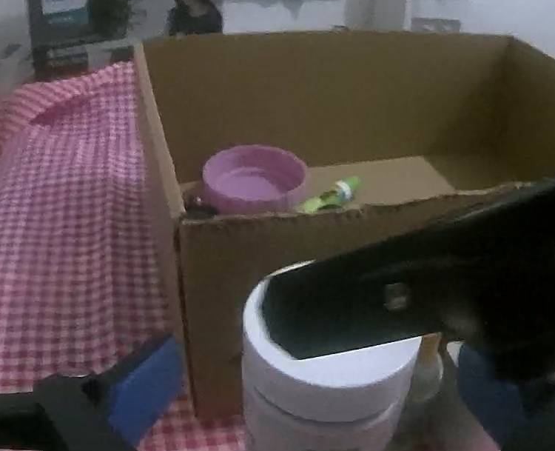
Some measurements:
front-most of the white lid at x=325, y=372, the pink checked cloth at x=59, y=209 - The white lid.
point x=233, y=124 observed depth - 38.2 centimetres.
point x=9, y=261 distance to camera - 31.5 centimetres.
camera depth of the cardboard box at x=317, y=97 - 38.9 centimetres.
